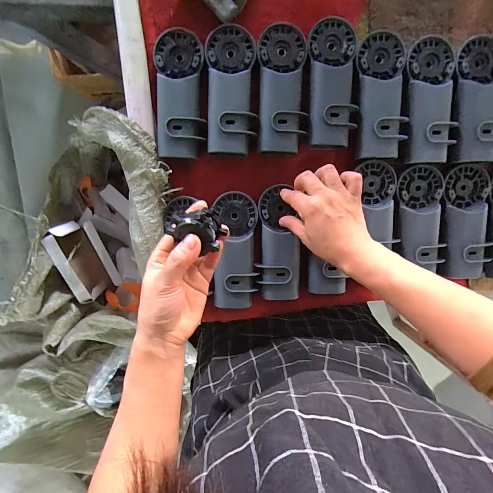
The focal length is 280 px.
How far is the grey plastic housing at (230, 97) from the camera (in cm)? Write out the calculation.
Opposite edges: (230, 23), (232, 155)
True size ≈ 17.1 cm
Size in the image = √((232 − 230)² + (155 − 23)²) = 132 px
Distance from the camera = focal length × true size ÷ size in the image = 280 × 17.1 ÷ 132 = 36.3 cm
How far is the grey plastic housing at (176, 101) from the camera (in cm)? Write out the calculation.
Opposite edges: (179, 27), (181, 159)
True size ≈ 17.1 cm
Size in the image = √((181 − 179)² + (159 − 27)²) = 132 px
Distance from the camera = focal length × true size ÷ size in the image = 280 × 17.1 ÷ 132 = 36.3 cm
